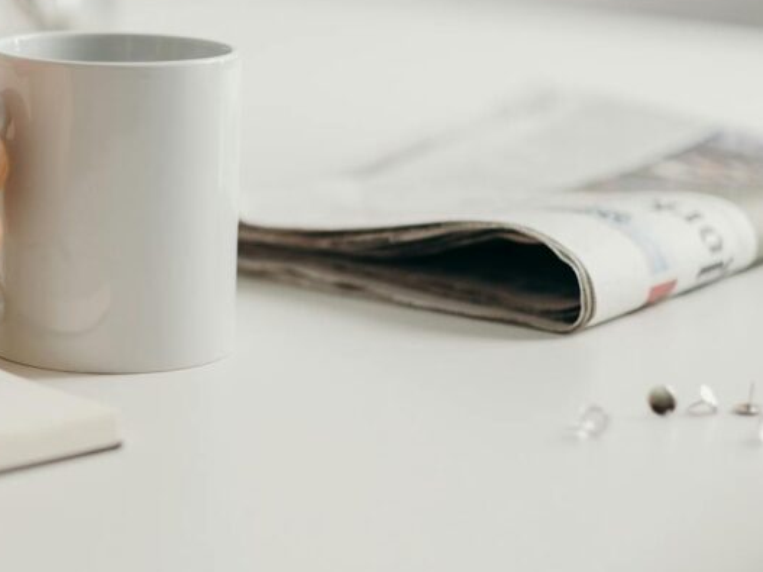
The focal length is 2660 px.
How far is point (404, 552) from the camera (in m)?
0.652
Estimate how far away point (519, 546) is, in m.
0.656
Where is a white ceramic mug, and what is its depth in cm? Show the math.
Location: (109, 204)
Opposite edges: (76, 368), (139, 38)
Size in pixels = sqrt((139 - 76)**2 + (368 - 38)**2) = 336 px
Actual size ~ 9.6 cm
Depth = focal length * actual size / size in pixels = 2660 * 9.6 / 336 = 76.0 cm
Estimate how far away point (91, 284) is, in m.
0.758
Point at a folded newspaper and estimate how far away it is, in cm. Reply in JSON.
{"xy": [563, 210], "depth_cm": 85.4}
